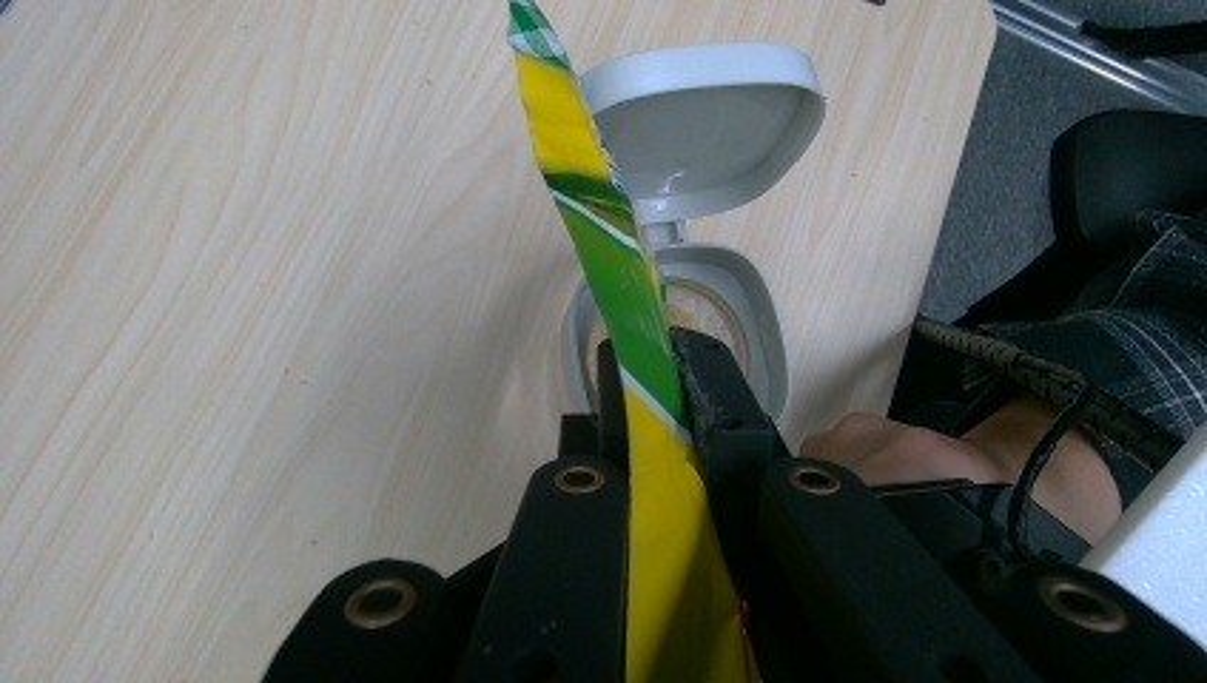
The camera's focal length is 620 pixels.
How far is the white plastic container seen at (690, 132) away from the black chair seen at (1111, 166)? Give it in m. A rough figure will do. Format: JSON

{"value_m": 0.29}

